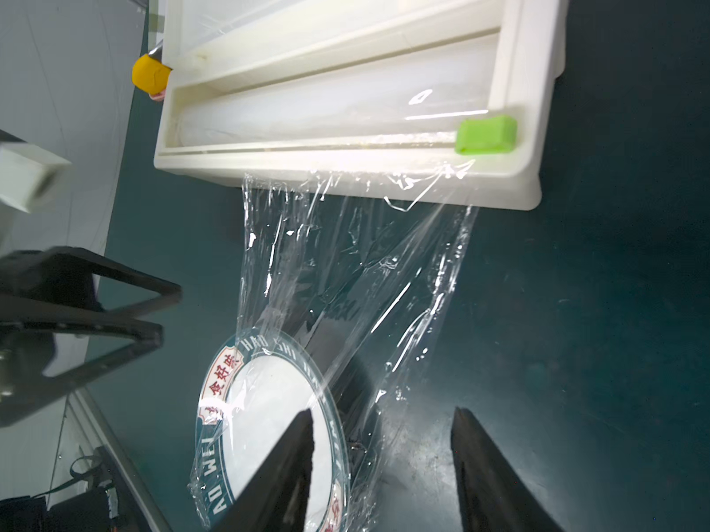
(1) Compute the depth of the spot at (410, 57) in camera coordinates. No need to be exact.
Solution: 15 centimeters
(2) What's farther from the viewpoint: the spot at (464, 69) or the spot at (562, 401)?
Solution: The spot at (562, 401)
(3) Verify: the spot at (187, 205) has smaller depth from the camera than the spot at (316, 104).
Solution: No
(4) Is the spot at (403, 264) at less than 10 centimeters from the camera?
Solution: No
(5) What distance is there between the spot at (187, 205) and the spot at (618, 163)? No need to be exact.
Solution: 46 centimeters
